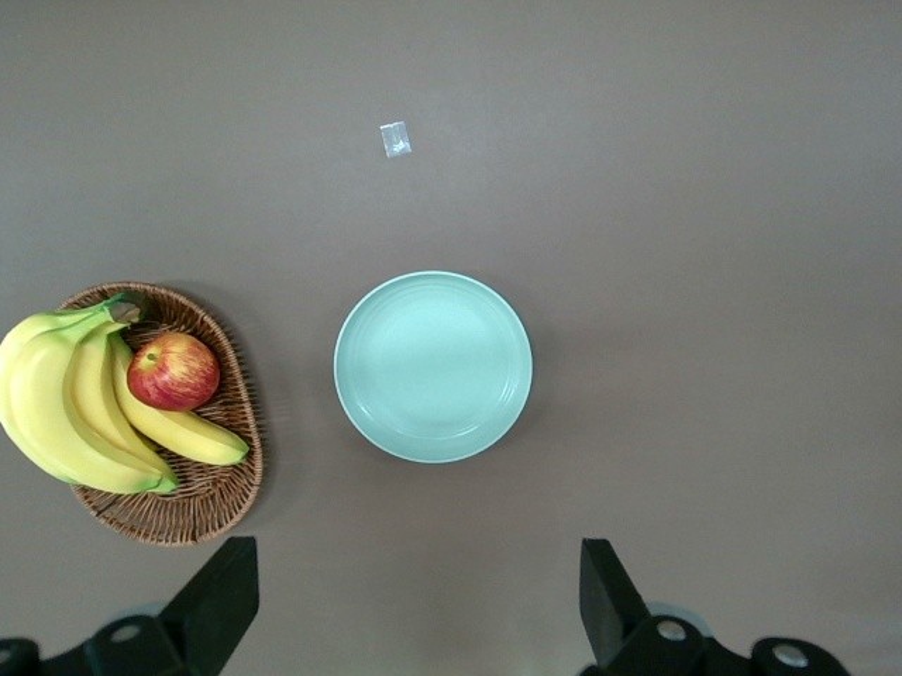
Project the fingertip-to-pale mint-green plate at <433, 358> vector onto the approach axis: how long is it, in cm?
Roughly 40.5 cm

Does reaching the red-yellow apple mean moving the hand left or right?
Left

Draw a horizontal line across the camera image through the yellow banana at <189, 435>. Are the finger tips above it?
No

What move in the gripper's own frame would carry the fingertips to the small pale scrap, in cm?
4.7 cm to the left, 22.5 cm up and 38.2 cm forward

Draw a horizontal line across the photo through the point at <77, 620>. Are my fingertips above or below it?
Above

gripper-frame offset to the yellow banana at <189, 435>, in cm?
25.0 cm to the left, 5.9 cm down and 36.2 cm forward

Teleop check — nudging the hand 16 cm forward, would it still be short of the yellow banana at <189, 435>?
Yes

